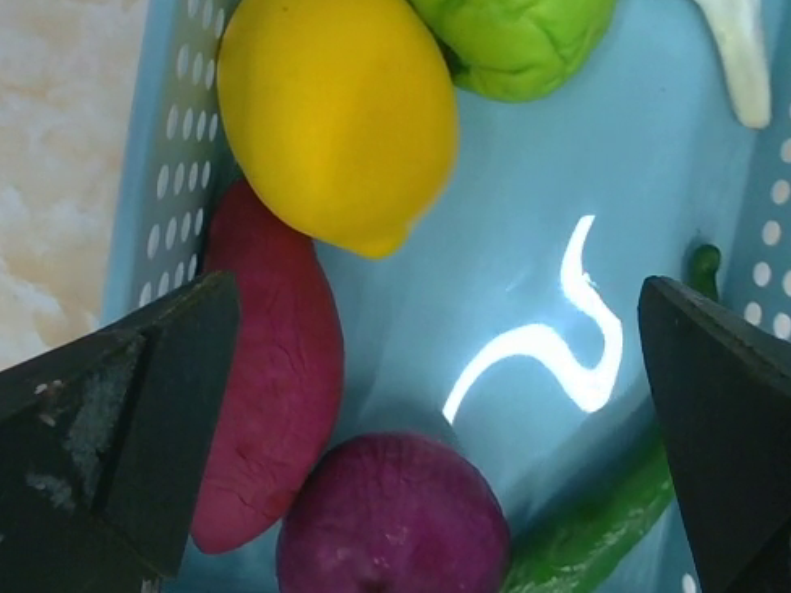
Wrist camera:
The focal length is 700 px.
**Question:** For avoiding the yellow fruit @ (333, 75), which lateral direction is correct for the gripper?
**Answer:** Right.

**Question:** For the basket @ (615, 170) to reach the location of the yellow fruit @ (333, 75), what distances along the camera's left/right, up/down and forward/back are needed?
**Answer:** Left: 9.3 centimeters, up: 2.1 centimeters, back: 7.7 centimeters.

